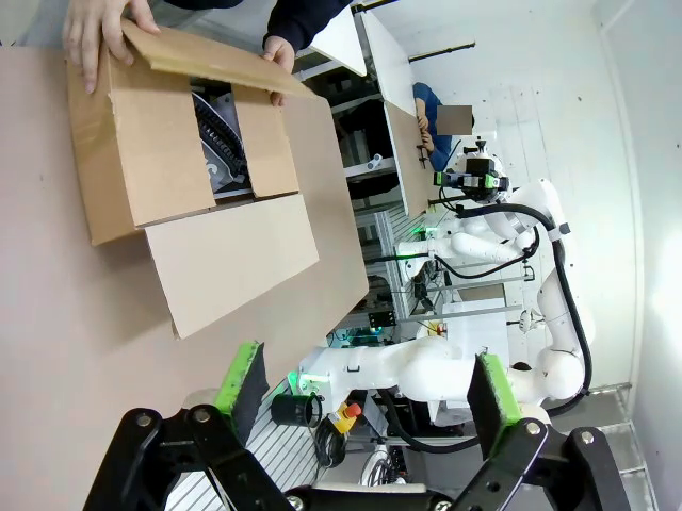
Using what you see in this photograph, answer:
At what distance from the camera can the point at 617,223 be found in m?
2.659

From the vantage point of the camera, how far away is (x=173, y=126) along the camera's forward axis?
390 millimetres

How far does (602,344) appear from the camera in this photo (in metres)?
2.942

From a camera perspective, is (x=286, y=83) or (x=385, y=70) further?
(x=385, y=70)

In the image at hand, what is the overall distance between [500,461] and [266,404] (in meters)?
0.903

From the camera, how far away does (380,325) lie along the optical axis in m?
2.096

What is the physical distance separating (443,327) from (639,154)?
7.166 ft

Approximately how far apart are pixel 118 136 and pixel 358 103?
2.647 meters

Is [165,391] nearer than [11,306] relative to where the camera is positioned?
No

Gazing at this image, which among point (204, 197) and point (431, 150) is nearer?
point (204, 197)

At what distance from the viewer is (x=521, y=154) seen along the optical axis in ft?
9.336

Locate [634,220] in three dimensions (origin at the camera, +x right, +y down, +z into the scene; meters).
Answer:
(2.461, -0.336, 2.590)

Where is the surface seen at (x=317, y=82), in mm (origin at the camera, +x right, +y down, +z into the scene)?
(-205, -1486, 2993)

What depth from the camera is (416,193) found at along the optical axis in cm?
196.9

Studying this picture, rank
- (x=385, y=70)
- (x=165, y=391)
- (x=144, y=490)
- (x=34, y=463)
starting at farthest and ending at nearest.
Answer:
1. (x=385, y=70)
2. (x=165, y=391)
3. (x=34, y=463)
4. (x=144, y=490)

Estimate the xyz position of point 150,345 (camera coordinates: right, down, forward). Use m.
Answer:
(-0.251, 0.111, 0.460)

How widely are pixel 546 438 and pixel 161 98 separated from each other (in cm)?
45.2

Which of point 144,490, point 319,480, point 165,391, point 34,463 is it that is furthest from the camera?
point 319,480

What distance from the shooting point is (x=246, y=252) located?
506 mm

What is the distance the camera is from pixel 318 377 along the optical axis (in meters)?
0.981

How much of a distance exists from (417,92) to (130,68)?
239.9cm

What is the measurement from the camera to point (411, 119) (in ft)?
7.233

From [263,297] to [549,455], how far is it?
643 millimetres
